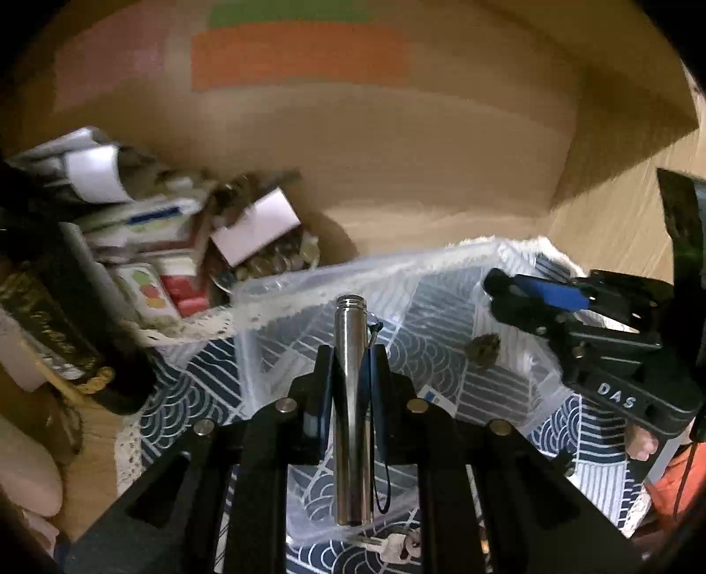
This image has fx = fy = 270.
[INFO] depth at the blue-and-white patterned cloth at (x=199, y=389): 17.7 centimeters.
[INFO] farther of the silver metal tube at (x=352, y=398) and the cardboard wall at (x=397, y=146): The cardboard wall.
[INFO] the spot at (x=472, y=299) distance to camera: 28.3 centimeters.
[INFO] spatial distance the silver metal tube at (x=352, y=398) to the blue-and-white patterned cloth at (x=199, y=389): 14.8 centimeters.
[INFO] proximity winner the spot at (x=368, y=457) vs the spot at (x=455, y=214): The spot at (x=368, y=457).
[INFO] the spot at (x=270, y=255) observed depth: 22.9 centimeters.
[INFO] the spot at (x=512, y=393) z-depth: 20.0 centimeters.
